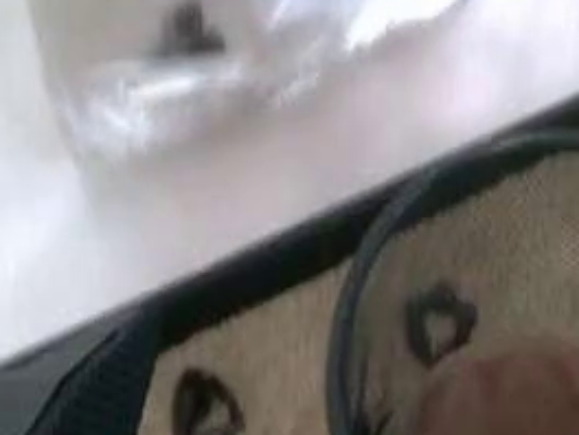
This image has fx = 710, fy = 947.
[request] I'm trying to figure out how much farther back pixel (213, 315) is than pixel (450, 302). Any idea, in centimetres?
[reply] Approx. 22.4 centimeters
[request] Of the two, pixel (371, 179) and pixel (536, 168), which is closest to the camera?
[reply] Pixel (536, 168)
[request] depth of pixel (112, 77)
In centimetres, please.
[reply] Approx. 41.3 centimeters
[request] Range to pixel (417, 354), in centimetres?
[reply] Approx. 38.8 centimeters
